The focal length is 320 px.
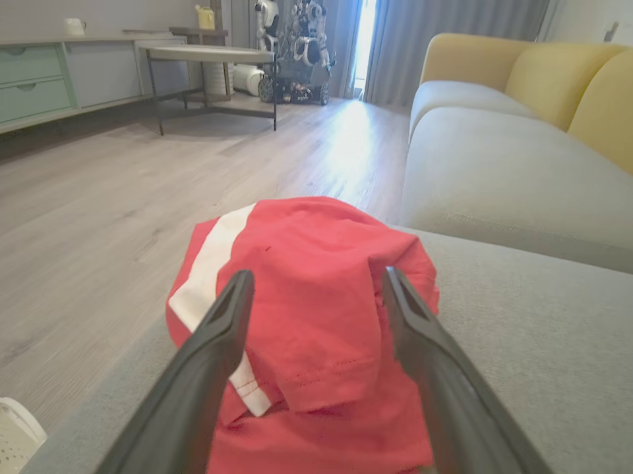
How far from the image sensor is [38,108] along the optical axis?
1.512 meters

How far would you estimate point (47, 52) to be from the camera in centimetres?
149.9

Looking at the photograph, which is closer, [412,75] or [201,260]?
[201,260]

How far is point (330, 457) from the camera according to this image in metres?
0.152

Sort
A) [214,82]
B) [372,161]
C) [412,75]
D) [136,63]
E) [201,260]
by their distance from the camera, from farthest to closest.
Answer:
[412,75] → [214,82] → [136,63] → [372,161] → [201,260]

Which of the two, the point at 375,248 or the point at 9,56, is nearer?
the point at 375,248

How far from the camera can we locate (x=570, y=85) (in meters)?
1.392

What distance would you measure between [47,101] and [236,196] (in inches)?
44.80

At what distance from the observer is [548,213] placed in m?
0.558

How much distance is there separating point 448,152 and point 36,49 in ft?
6.133

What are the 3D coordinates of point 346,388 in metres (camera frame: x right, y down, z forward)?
(0.014, 0.071, 0.148)

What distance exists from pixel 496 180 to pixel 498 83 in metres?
2.248

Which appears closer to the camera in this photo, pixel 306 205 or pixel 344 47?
pixel 306 205

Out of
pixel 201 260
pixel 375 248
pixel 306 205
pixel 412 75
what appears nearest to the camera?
pixel 375 248

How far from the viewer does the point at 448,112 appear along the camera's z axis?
1.272 m

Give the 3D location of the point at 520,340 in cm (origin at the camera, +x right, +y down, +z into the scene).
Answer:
(16.9, 8.6, 25.9)

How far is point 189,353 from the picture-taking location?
0.233 ft

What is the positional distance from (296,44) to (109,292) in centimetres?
303.4

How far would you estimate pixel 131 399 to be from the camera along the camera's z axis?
0.220 m

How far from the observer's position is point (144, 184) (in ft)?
4.423

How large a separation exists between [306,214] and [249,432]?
158mm

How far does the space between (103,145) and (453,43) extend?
98.07 inches

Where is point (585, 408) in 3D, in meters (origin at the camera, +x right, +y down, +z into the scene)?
(0.185, 0.118, 0.209)
